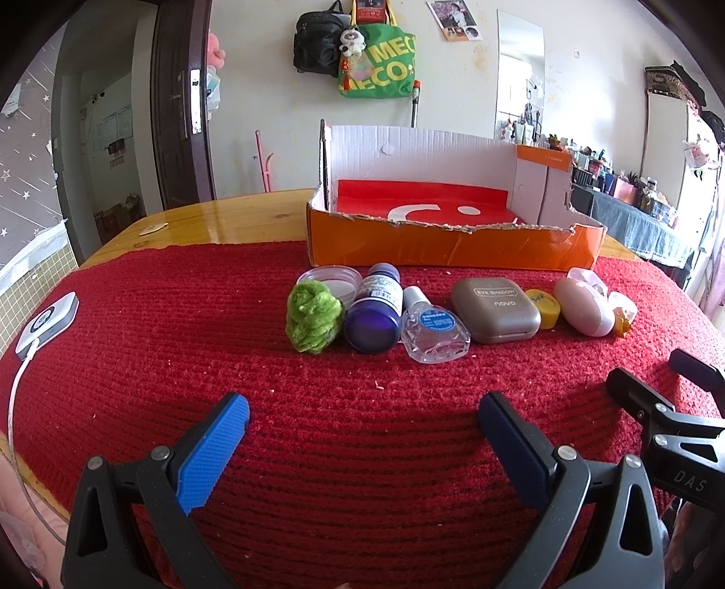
Distance from the red cloth at column 181, row 326 to the spot at pixel column 190, row 475? [centimetres] No need to be exact. Return JSON. -> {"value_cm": 13}
What distance separates the red cloth at column 181, row 326 from the camera? [centimetres] No need to be exact. Return JSON. -> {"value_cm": 16}
Could you estimate how far the spot at pixel column 435, row 430 is from the camera? [centimetres] No need to be exact. Return JSON. -> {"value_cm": 11}
Camera-to-spot at pixel column 476, row 522 range? [centimetres] No need to be exact. Return JSON. -> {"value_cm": 7}
For this image, determine the depth of the spot at pixel column 217, row 356. [centimetres] No need to be exact. Return JSON. -> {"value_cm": 14}
Does the spot at pixel column 205, row 370 or the spot at pixel column 363, row 186 sit farther from the camera? Return JSON. -> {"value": "spot at pixel column 363, row 186"}
checking depth order, the spot at pixel column 518, row 275 or the spot at pixel column 190, row 475 nearer the camera? Return JSON. -> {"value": "spot at pixel column 190, row 475"}
